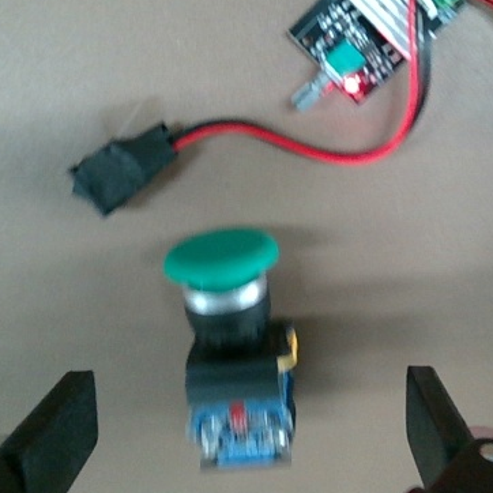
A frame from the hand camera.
Prompt: Quick check: is the small circuit board at (377, 25) on the right side of the gripper? (yes/no)
Response: yes

Prompt: To get the small circuit board at (377, 25) to the green button at (230, 312), which way does it have to go in the frame: down or up?
Response: down

Prompt: Given the green button at (230, 312), is the small circuit board at (377, 25) left or right of it in the image?
Response: right

